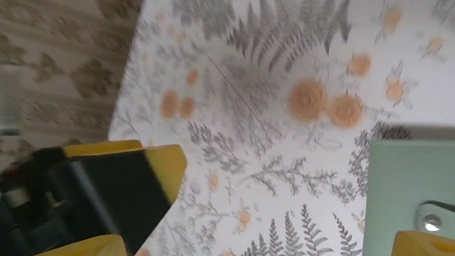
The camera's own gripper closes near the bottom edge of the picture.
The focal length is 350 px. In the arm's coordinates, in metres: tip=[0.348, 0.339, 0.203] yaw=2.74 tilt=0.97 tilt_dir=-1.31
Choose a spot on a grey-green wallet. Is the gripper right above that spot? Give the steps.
Grey-green wallet: at (428, 201)
Going straight down, the gripper lands at: (440, 225)
Offset right in the picture ≈ -0.006 m
Offset up in the picture ≈ 0.014 m
Picture right, in the arm's axes = (cos(yaw), sin(yaw)) = (cos(2.74), sin(2.74)) = (-0.920, 0.391)
Picture up, in the arm's axes = (-sin(yaw), cos(yaw)) = (-0.391, -0.920)
Move = offset right * picture right + offset up * picture up = -0.006 * (-0.920, 0.391) + 0.014 * (-0.391, -0.920) = (0.000, -0.015) m
Goal = tip + move = (0.348, 0.339) + (0.000, -0.015) = (0.348, 0.324) m
Distance to move = sqrt(0.000^2 + (-0.015)^2) = 0.015 m
Lined up (within 0.02 m)? 0.015 < 0.02, so yes
